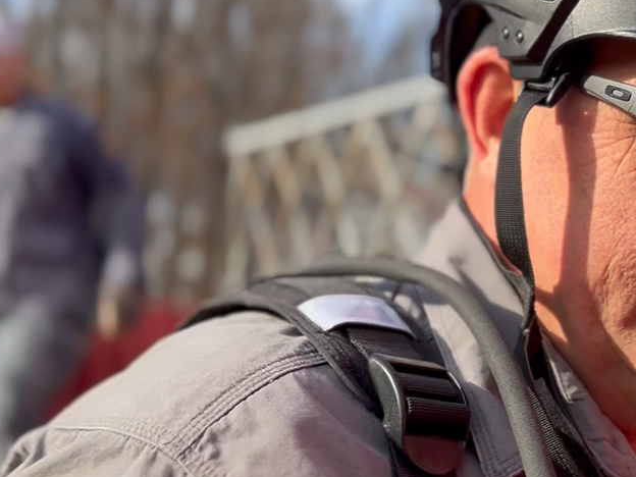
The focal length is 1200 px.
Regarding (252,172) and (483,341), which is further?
(252,172)

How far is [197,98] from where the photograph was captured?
44.7ft

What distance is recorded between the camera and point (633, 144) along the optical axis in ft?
4.43

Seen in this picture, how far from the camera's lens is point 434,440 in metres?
1.13

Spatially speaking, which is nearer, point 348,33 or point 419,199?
point 419,199

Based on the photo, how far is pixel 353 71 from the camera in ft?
40.4

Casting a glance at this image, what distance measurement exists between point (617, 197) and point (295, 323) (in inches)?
16.2

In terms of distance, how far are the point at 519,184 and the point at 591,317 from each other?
0.18 m

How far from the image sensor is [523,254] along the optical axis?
1.39m

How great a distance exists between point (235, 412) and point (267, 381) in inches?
2.1

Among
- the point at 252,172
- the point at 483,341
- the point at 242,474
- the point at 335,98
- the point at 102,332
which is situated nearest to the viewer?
the point at 242,474

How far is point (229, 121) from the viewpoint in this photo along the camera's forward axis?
13.7 m

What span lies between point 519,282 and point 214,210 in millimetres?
11083

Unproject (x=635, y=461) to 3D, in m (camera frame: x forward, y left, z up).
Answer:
(1.38, -0.37, -0.26)

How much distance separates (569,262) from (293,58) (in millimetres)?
12303

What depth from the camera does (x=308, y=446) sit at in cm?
106

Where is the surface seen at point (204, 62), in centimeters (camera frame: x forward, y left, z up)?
(1363, 129, 199)

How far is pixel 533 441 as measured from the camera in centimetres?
113

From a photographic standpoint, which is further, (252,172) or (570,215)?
(252,172)

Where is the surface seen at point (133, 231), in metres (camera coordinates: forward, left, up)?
(3.91, 0.60, 0.02)

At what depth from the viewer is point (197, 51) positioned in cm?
1359

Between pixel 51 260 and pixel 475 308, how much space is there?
272cm

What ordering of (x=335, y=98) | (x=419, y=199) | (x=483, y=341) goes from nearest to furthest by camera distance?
(x=483, y=341) < (x=419, y=199) < (x=335, y=98)
